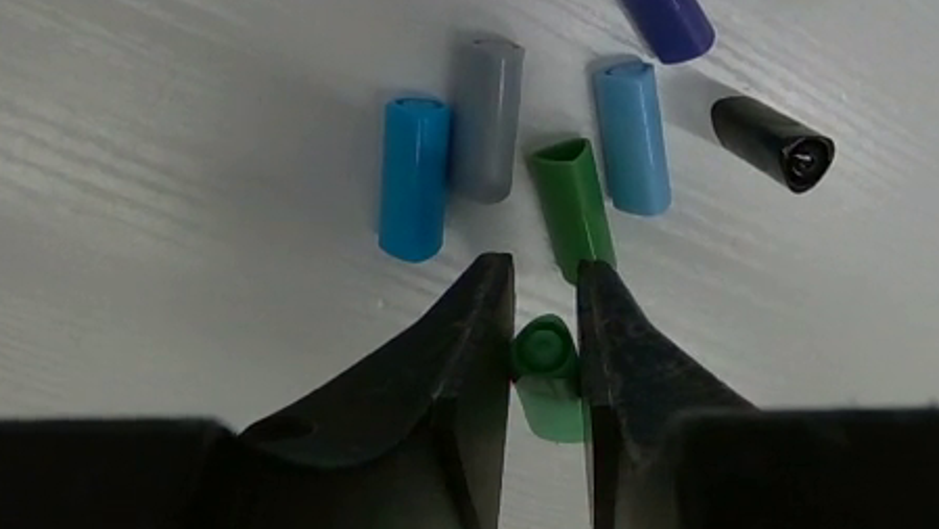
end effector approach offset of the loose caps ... 0.030 m
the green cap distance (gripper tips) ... 0.021 m
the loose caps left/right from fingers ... 0.017 m right
